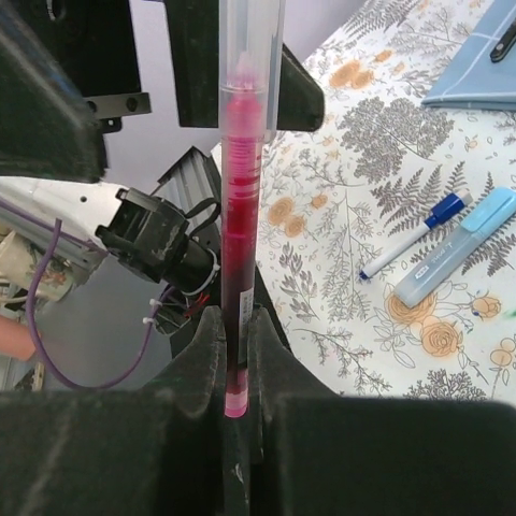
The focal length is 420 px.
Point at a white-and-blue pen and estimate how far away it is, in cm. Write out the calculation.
Position in the image: (457, 201)
Endpoints: (360, 276), (468, 192)
Size in the image = √((468 - 360)² + (276 - 192)²) = 137 px
True size ≈ 11.5 cm
Depth = focal length · true size / size in the image = 420 · 11.5 / 137 = 35.3 cm
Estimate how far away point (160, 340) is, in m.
0.549
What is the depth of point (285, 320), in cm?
42.3
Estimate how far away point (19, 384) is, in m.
0.751
